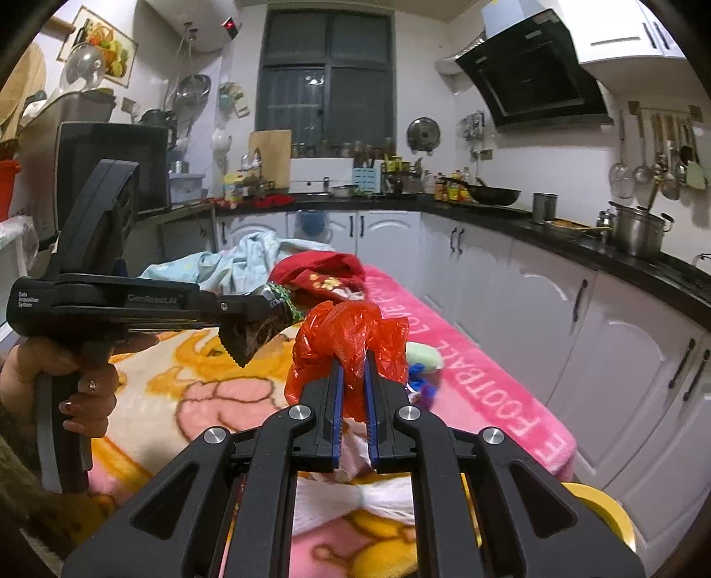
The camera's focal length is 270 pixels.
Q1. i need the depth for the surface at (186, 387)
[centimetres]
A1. approx. 32.8 cm

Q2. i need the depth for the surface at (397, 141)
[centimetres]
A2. approx. 195.9 cm

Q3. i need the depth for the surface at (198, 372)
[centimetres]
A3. approx. 36.3 cm

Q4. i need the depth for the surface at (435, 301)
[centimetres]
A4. approx. 156.4 cm

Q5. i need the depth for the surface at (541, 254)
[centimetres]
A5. approx. 73.7 cm

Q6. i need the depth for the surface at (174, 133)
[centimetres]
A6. approx. 81.9 cm

